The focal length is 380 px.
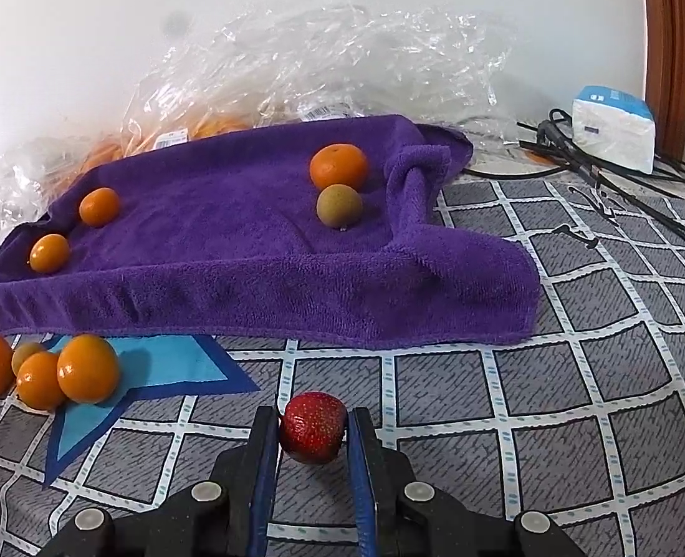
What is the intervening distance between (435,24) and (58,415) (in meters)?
0.434

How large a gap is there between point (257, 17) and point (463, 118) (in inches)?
10.61

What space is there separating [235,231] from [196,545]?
0.212 metres

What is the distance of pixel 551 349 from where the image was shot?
0.485ft

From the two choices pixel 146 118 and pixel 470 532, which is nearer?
pixel 470 532

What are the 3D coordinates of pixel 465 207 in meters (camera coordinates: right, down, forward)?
(0.082, -0.048, 0.245)

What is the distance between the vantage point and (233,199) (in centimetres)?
28.6

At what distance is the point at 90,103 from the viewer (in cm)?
44.8

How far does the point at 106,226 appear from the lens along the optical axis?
29.2 centimetres

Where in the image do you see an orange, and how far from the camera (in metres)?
(337,166), 0.253 metres

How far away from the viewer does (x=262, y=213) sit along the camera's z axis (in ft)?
0.854

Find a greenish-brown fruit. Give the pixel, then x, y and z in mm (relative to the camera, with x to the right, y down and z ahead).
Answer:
(339, 205), at (-1, -43, 222)

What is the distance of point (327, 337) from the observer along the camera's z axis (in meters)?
0.168

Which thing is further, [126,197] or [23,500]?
[126,197]

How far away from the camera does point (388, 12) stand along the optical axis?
0.378 meters

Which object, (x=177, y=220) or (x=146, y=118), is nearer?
(x=177, y=220)

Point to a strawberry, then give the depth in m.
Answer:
(313,426), 0.109 m

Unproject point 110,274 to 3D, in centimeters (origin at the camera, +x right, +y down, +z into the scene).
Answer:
(-11.8, -0.5, 17.2)

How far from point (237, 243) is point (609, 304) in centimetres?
21.4

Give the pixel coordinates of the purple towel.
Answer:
(242,257)

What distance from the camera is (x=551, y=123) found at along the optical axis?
1.161 feet
